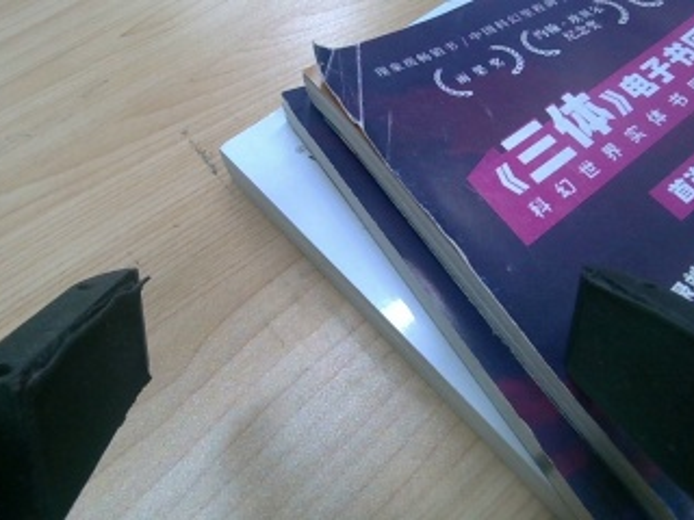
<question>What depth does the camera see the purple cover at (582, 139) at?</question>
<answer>Close to 13.4 cm.</answer>
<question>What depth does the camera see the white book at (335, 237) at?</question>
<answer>Close to 14.0 cm.</answer>
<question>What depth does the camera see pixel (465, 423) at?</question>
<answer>Close to 13.0 cm.</answer>
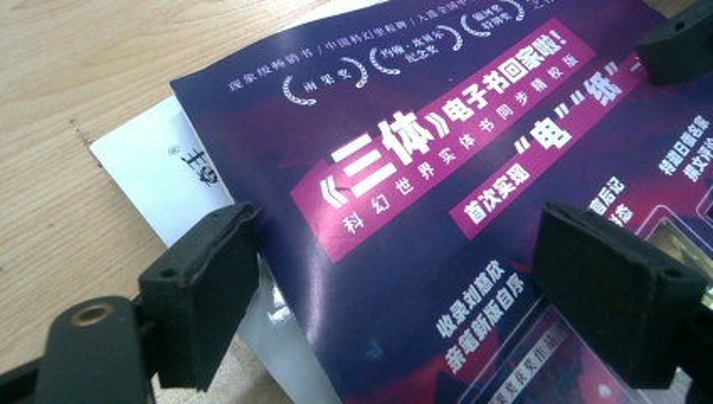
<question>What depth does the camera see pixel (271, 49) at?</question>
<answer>Close to 11.8 cm.</answer>
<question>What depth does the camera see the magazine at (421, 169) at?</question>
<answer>Close to 10.0 cm.</answer>
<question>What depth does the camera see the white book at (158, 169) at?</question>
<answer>Close to 11.7 cm.</answer>
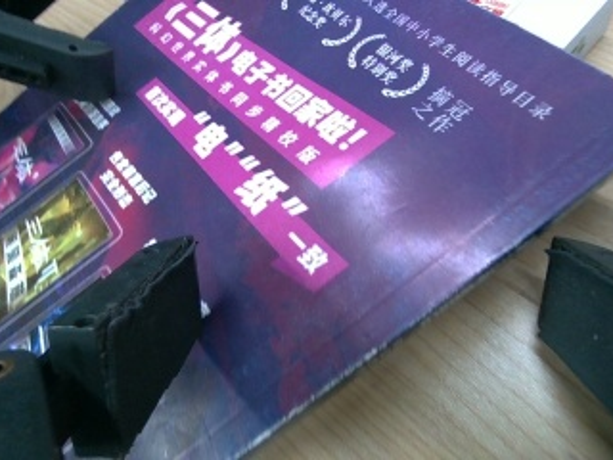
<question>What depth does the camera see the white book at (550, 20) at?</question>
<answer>Close to 12.0 cm.</answer>
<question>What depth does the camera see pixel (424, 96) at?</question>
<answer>Close to 10.8 cm.</answer>
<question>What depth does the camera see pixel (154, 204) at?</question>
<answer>Close to 12.9 cm.</answer>
